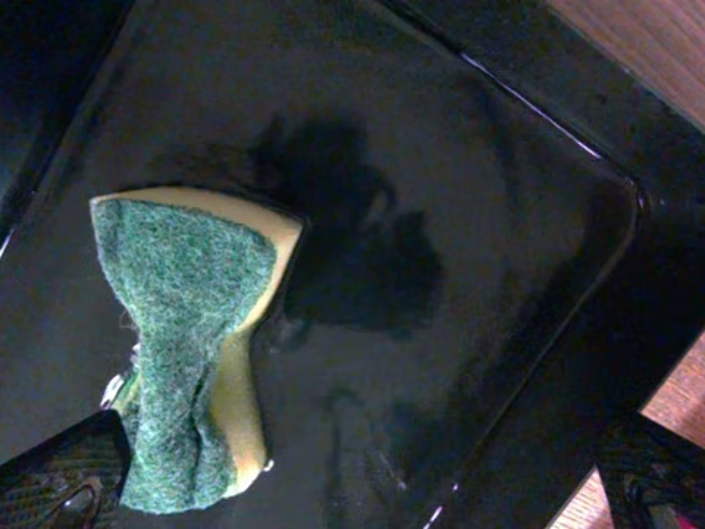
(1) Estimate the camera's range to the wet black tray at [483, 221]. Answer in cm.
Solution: 16 cm
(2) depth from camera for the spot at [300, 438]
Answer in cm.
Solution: 17 cm
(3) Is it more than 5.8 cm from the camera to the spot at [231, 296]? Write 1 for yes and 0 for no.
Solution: 1
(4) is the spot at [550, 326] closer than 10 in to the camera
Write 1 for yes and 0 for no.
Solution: 1
